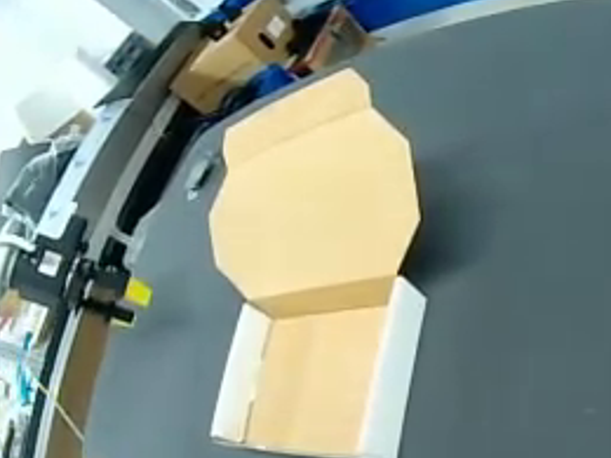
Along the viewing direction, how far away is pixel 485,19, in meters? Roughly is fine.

I'd estimate 0.62 m.

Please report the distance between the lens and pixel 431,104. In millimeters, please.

Its depth is about 566 mm.

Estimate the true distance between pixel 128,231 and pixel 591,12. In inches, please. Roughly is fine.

Roughly 86 in in a straight line.

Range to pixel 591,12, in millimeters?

496 mm, roughly.

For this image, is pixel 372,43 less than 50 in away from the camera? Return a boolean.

False

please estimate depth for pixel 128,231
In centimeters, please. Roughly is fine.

Around 233 cm.

